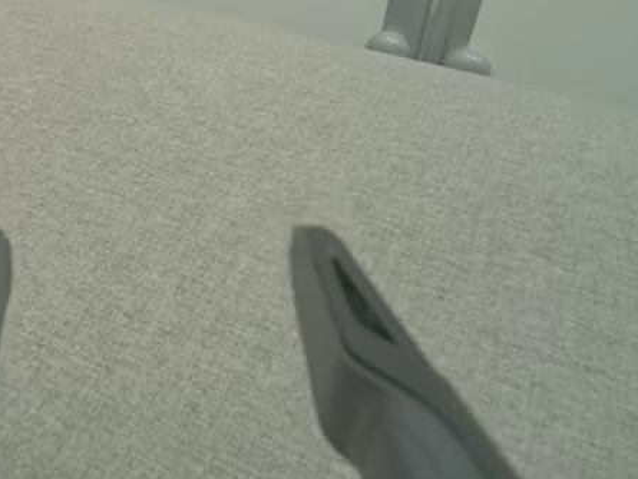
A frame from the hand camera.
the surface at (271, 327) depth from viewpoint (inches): 8
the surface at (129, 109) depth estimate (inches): 11
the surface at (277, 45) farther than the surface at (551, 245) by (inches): 4
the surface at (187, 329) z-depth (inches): 8
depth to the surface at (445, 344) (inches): 9
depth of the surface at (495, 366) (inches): 8
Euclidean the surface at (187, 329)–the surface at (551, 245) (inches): 5
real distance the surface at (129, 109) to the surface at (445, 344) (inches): 6
